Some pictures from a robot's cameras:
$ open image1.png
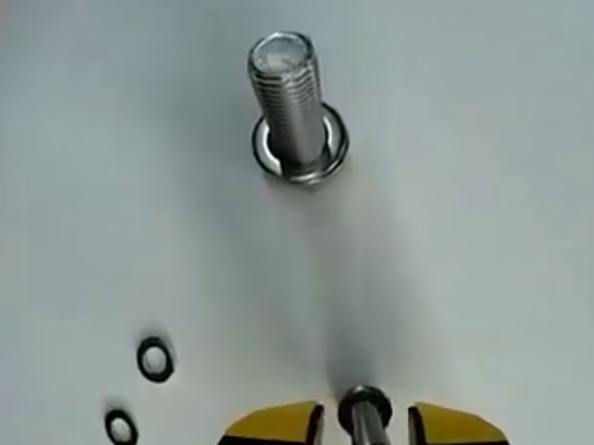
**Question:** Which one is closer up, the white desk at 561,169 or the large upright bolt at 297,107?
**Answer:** The large upright bolt.

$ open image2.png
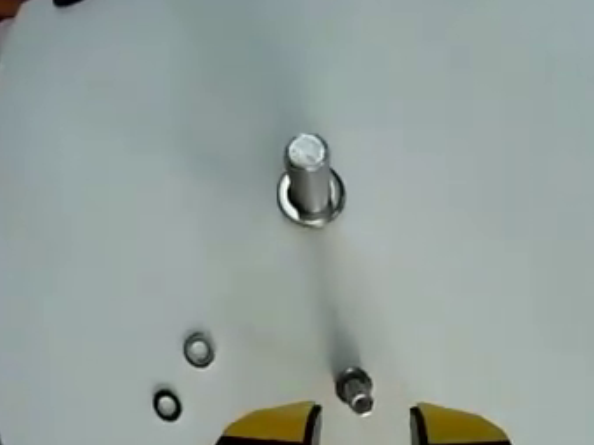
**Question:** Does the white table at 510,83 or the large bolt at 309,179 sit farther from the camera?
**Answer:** The white table.

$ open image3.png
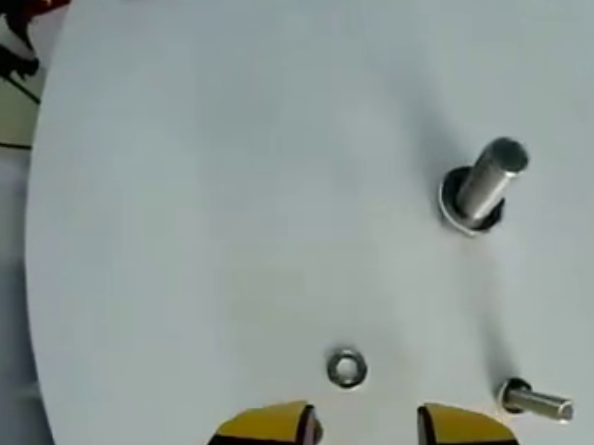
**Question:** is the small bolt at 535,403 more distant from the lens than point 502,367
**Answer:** No.

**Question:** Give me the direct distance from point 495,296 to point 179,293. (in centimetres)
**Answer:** Approx. 17.3 centimetres.

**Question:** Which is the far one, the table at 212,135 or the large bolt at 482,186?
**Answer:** The table.

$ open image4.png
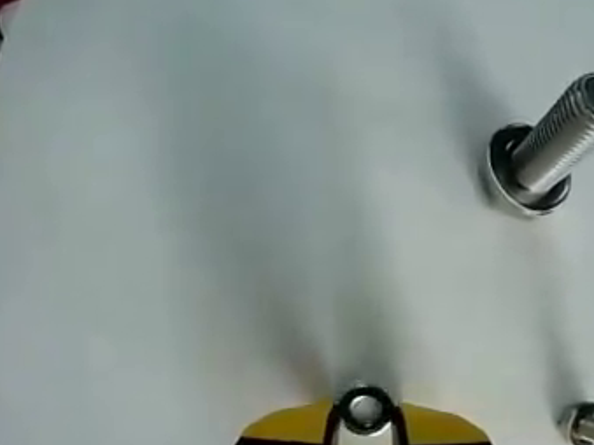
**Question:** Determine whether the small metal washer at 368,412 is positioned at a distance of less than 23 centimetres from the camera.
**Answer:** Yes.

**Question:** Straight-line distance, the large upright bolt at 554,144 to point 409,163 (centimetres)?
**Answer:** Approx. 6.0 centimetres.

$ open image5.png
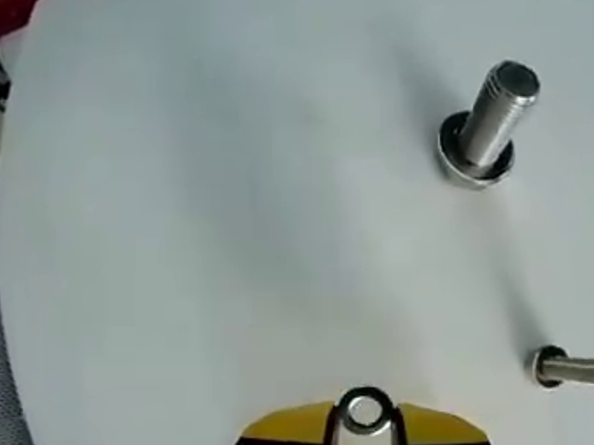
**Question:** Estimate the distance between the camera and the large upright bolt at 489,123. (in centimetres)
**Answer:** Approx. 11.9 centimetres.

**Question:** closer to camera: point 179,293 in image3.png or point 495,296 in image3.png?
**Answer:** Point 495,296 in image3.png.

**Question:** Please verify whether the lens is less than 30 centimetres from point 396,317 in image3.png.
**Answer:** Yes.

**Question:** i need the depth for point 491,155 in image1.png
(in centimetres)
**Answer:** Approx. 14.7 centimetres.

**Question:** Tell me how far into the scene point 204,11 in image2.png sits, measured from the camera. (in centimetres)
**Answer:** Approx. 27.8 centimetres.

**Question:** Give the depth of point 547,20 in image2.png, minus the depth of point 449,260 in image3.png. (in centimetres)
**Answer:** 7.4 centimetres.

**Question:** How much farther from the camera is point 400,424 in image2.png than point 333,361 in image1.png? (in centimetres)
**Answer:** 4.3 centimetres.

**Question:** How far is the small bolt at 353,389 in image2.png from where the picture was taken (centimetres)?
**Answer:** Approx. 17.7 centimetres.

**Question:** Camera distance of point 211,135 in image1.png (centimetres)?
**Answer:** Approx. 16.8 centimetres.

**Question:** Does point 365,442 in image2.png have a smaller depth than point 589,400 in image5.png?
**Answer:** No.

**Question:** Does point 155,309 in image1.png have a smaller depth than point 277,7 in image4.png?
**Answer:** Yes.

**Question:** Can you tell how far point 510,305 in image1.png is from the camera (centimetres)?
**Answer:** Approx. 12.9 centimetres.

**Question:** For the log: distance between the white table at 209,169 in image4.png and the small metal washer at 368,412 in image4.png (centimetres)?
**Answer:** Approx. 11.4 centimetres.

